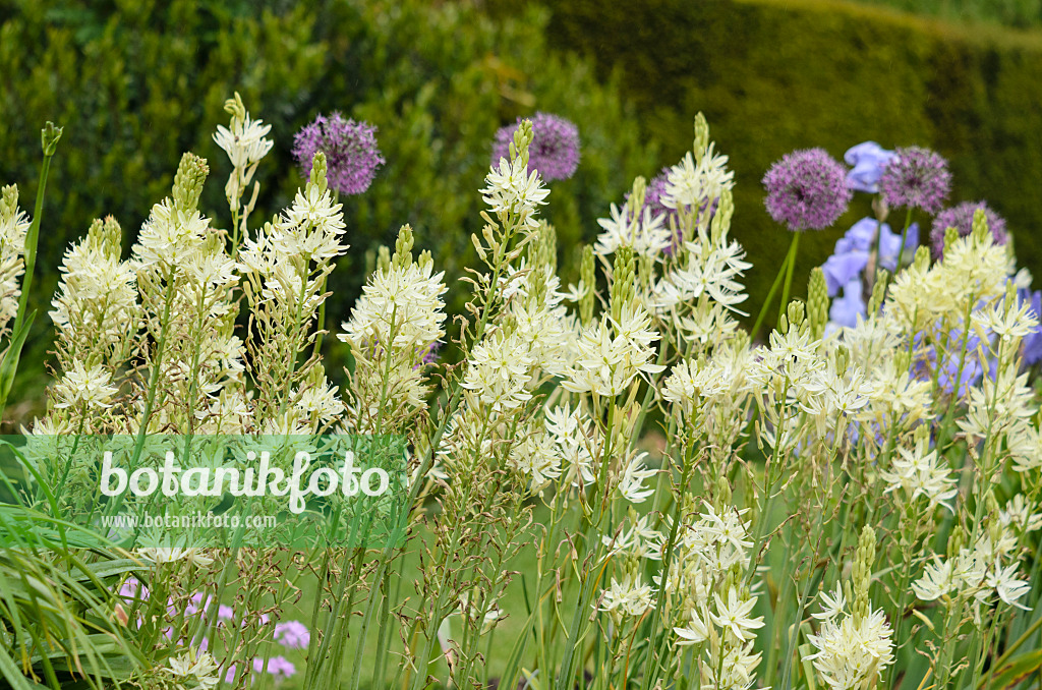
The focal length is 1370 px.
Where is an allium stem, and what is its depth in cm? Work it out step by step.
Position in the image: (773, 289)
Edges: (752, 336), (797, 232)
Apparent size = sqrt((797 - 752)**2 + (336 - 232)**2) = 113 px
Physical size ~ 11.8 cm
Depth = focal length * physical size / apparent size = 1370 * 11.8 / 113 = 143.1 cm
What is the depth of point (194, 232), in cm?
114.6
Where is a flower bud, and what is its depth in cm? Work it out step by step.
Position in the image: (817, 303)
Edges: (817, 267), (817, 339)
Apparent size = 339 - 267 = 72 px
Physical size ~ 7.1 cm
Depth = focal length * physical size / apparent size = 1370 * 7.1 / 72 = 135.1 cm
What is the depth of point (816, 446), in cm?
129.6
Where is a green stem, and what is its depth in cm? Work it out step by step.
Position in the image: (35, 226)
Edges: (15, 331), (51, 124)
Apparent size = sqrt((51 - 15)**2 + (331 - 124)**2) = 210 px
Physical size ~ 17.3 cm
Depth = focal length * physical size / apparent size = 1370 * 17.3 / 210 = 112.9 cm
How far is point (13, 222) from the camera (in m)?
1.268
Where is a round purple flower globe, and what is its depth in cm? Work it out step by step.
Position in the image: (340, 152)
Edges: (300, 130), (375, 171)
Apparent size = sqrt((375 - 300)**2 + (171 - 130)**2) = 85 px
Physical size ~ 8.5 cm
Depth = focal length * physical size / apparent size = 1370 * 8.5 / 85 = 137.0 cm
